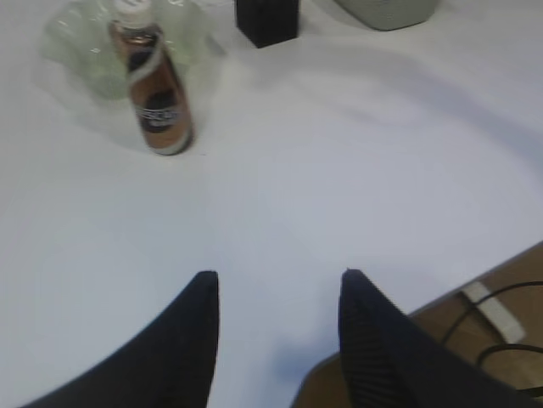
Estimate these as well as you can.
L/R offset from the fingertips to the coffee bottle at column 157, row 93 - 11.7 cm to the left
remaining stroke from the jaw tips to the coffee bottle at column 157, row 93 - 31.6 cm
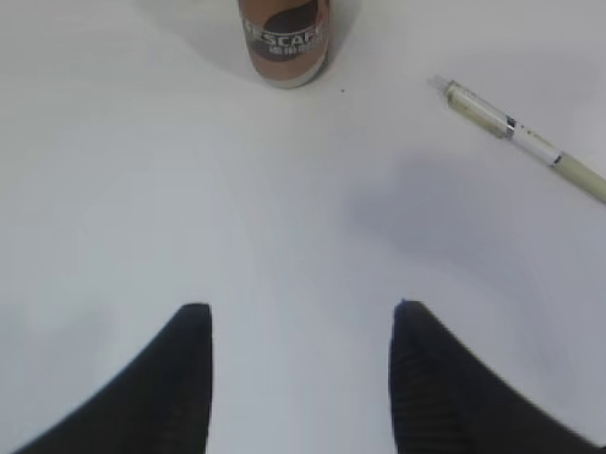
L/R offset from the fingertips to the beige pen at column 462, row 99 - 10.8 cm to the right
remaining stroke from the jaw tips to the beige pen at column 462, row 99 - 28.9 cm
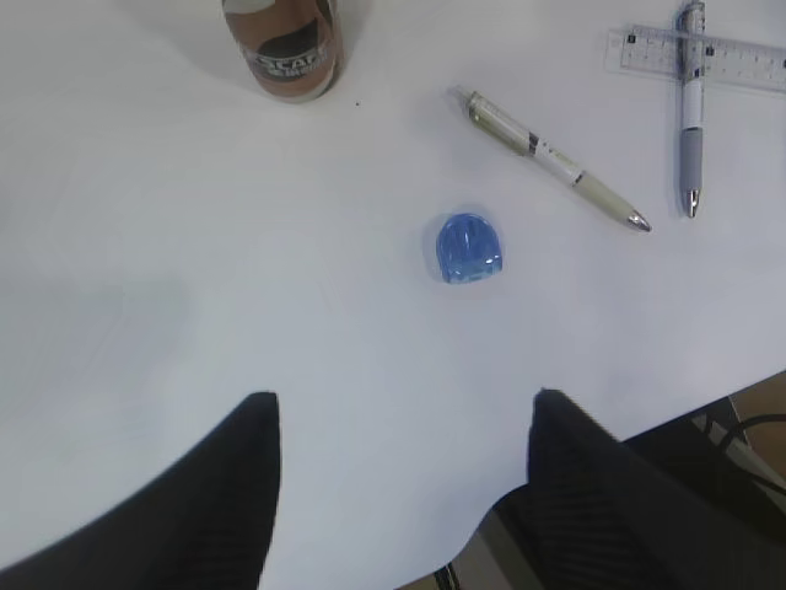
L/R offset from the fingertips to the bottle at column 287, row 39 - 5.6 cm to the left
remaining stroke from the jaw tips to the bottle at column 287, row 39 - 22.1 cm
